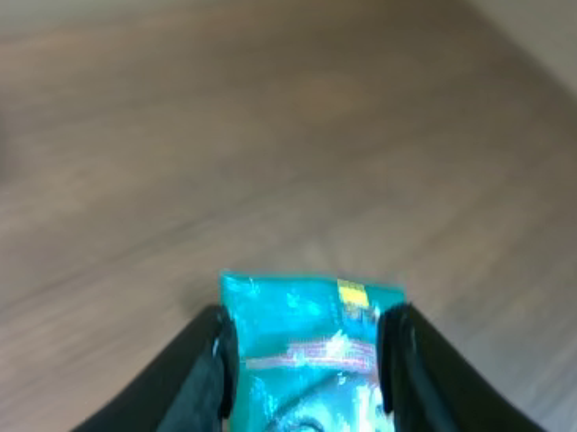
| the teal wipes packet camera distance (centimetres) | 32.7 |
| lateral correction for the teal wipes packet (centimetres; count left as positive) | +0.7 |
